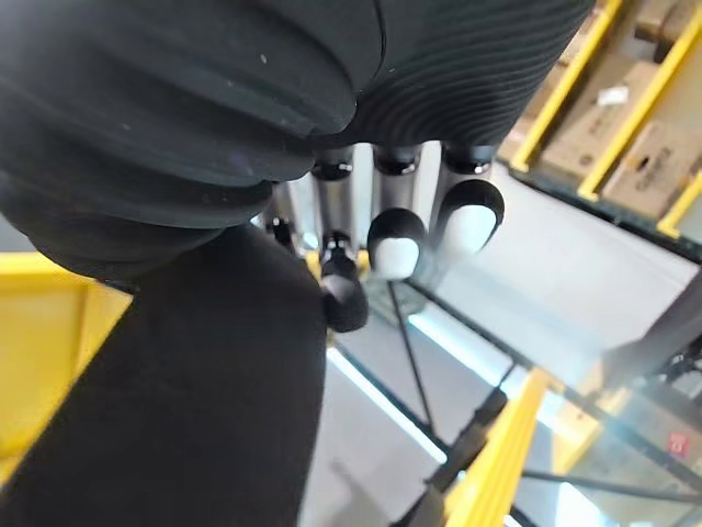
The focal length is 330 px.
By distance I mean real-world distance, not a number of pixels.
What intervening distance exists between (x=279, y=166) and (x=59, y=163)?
0.032 meters

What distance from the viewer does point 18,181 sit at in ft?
0.151

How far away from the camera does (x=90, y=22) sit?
1.57 inches

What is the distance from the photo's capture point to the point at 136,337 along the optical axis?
0.068 m

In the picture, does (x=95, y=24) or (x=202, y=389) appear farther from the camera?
(x=202, y=389)

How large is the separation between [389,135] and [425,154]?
3.3cm

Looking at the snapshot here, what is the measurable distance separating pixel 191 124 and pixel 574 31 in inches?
3.00

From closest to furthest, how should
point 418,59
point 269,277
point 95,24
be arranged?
point 95,24 → point 418,59 → point 269,277

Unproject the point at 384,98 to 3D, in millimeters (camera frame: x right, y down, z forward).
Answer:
(10, -39, 72)

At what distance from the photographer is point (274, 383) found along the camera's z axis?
80 millimetres

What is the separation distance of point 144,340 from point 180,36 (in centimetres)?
5.5

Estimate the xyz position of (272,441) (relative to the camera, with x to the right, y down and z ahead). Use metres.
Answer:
(-0.015, 0.038, 0.075)

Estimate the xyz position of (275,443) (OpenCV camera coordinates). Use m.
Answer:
(-0.015, 0.038, 0.075)

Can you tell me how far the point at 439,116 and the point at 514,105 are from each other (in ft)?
0.060

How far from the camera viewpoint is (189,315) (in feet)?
0.247

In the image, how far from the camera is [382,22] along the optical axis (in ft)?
0.164

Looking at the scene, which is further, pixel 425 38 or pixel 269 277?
pixel 269 277

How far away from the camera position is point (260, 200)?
0.069 metres

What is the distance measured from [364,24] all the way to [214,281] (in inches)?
2.39

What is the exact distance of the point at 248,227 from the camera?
0.293 feet

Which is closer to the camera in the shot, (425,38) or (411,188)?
(425,38)

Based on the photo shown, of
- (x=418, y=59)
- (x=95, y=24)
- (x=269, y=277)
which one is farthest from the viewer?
(x=269, y=277)

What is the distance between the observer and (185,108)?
4.7 cm
